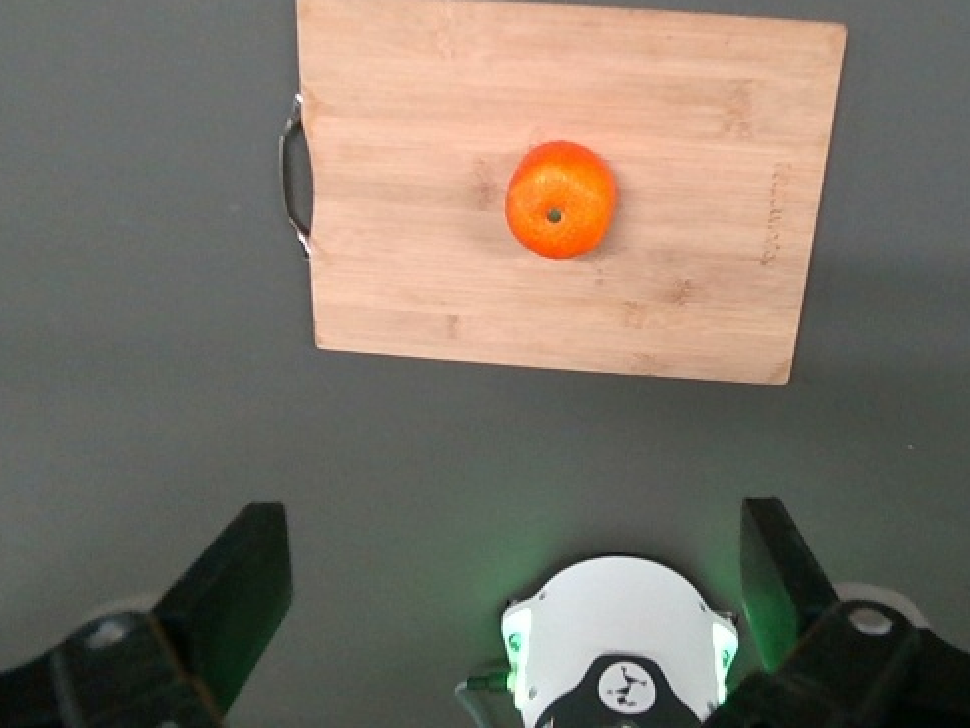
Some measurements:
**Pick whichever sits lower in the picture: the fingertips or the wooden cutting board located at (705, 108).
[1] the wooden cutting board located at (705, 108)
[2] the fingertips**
2

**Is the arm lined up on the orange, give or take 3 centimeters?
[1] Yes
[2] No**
2

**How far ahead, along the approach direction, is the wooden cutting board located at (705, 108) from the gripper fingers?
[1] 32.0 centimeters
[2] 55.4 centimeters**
1

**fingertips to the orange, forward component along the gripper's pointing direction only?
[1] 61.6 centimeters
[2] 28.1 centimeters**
2

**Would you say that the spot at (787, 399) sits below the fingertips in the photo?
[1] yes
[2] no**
2

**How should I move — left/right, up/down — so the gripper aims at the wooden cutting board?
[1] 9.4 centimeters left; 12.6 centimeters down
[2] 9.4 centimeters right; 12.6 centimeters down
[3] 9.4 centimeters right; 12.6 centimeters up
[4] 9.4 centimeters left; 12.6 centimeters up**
3

